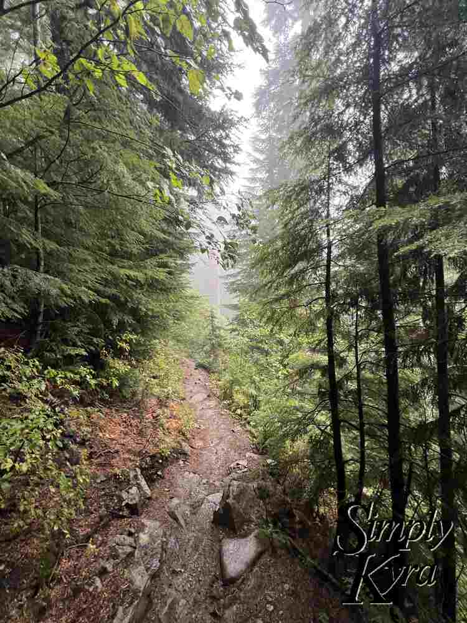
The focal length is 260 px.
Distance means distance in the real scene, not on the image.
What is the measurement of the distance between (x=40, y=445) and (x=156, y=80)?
26.3ft

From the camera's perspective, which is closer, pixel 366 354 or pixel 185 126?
pixel 366 354

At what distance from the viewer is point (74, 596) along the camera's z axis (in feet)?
9.31

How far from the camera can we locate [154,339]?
7742 mm

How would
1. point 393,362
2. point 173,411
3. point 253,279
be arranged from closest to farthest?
point 393,362 → point 173,411 → point 253,279

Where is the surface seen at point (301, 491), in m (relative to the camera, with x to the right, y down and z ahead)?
(1.26, 3.37, 4.80)

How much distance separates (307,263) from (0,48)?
632 centimetres

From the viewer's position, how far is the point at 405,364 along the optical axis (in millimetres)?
3262

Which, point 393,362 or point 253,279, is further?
point 253,279

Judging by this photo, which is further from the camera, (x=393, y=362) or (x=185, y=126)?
(x=185, y=126)

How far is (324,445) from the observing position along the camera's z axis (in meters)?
4.07

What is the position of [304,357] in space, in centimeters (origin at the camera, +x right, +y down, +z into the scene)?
(141, 91, 510)

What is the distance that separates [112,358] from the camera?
20.0 feet

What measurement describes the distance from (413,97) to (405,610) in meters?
6.54

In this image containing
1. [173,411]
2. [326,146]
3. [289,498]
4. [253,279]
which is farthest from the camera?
[253,279]

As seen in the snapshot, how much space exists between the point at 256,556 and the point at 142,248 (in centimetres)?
602

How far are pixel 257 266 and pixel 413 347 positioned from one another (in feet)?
7.94

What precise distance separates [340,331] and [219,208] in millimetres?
2534

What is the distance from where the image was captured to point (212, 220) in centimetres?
273

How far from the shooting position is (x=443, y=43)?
279 centimetres

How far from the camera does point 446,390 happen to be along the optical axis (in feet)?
10.7

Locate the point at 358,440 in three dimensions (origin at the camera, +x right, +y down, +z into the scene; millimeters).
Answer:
(2102, 2154, 4297)

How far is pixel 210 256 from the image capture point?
8.82 ft
